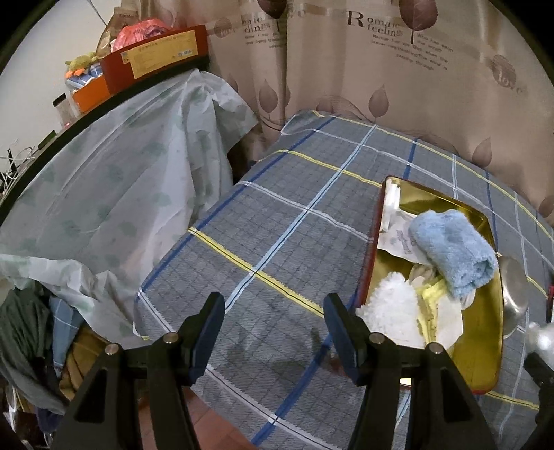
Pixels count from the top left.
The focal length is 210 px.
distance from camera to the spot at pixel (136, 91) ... 38 cm.
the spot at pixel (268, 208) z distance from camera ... 28 cm.
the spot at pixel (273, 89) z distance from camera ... 42 cm.
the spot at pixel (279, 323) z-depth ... 19 cm.
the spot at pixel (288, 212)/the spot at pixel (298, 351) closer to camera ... The spot at pixel (298, 351).
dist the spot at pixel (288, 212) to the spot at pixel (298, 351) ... 17 cm.
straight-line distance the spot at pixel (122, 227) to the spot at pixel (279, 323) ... 58 cm.
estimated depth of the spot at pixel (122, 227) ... 53 cm.
